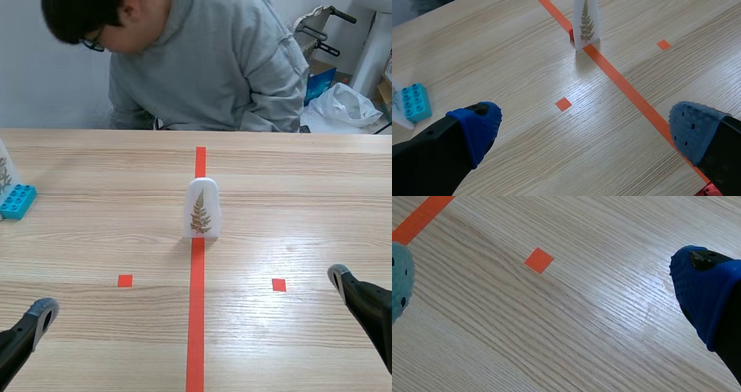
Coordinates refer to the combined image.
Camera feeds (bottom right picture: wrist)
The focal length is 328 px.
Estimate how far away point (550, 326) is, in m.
0.278
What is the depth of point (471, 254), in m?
0.298
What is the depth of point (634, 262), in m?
0.313
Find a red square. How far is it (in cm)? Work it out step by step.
Location: (540, 259)
Edges: (531, 269), (546, 252)
Apparent size = sqrt((546 - 531)^2 + (269 - 252)^2) = 23 px
Physical size ≈ 2.1 cm
Depth = focal length * physical size / apparent size = 328 * 2.1 / 23 = 29.9 cm
